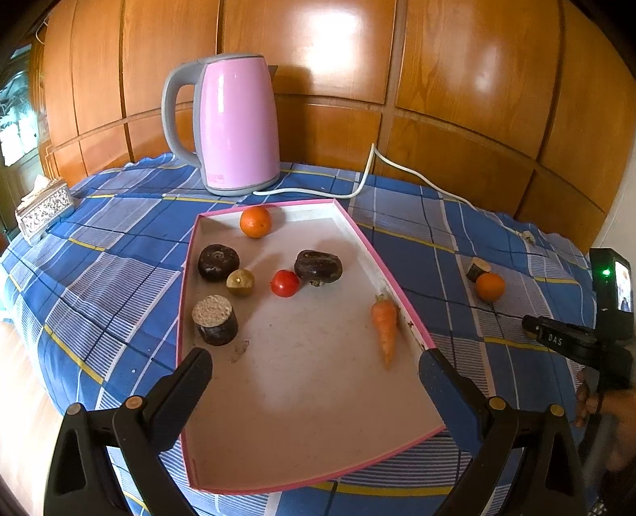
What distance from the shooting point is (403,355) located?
0.193 meters

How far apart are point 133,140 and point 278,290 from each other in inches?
30.39

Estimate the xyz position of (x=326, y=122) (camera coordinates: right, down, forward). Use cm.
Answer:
(1.8, -29.2, 47.7)

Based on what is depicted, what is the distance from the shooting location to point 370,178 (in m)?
0.483

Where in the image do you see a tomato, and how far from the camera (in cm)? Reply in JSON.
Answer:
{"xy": [285, 282], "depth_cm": 22.2}

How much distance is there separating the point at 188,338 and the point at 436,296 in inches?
10.18

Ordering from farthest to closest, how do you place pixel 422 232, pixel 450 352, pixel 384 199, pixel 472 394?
pixel 384 199 → pixel 422 232 → pixel 450 352 → pixel 472 394

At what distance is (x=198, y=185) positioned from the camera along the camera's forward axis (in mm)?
432

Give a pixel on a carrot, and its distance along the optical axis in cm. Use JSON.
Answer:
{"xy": [385, 326], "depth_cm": 20.0}

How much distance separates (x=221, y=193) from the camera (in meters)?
0.391

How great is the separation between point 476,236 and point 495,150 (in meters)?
0.234

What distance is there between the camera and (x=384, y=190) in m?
0.457

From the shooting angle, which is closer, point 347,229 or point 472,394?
point 472,394

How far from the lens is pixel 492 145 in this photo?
0.407 metres

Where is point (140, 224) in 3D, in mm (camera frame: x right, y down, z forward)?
(-291, -62, 333)

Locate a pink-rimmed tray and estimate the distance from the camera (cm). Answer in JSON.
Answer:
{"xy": [409, 317], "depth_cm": 19.8}

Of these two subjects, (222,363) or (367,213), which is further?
(367,213)

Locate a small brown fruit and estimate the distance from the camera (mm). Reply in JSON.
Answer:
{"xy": [240, 282], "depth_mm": 217}

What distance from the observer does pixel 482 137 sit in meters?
0.406

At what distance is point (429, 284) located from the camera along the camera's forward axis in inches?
10.89

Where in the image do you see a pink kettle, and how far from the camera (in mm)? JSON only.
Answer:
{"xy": [236, 123], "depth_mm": 325}

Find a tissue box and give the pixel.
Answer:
[43, 208]

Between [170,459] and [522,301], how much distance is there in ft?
1.468
